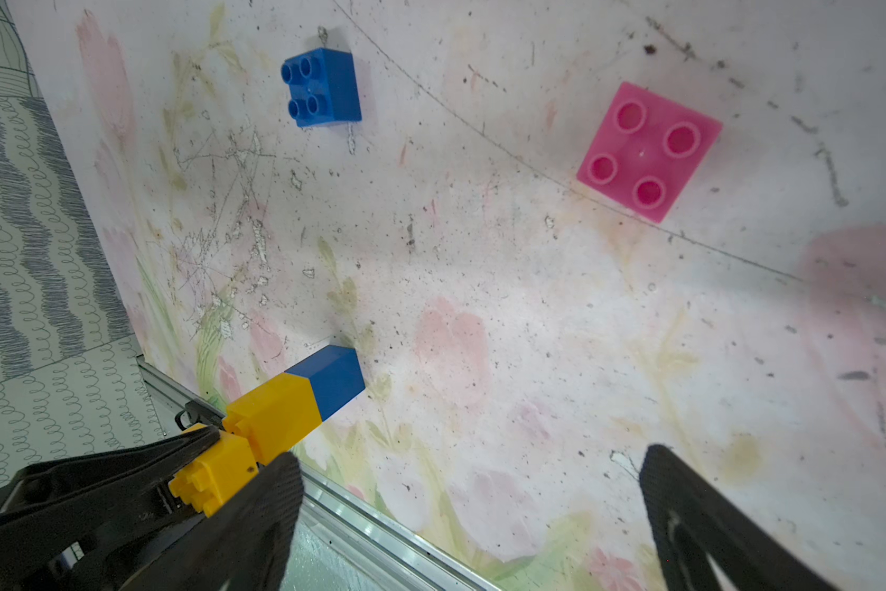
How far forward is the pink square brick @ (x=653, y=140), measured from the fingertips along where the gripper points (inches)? 2.1in
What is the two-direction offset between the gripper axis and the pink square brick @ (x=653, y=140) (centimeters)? right 5.7cm, then up 7.1cm
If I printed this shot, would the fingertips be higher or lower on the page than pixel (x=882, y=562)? higher
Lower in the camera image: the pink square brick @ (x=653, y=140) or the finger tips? the finger tips
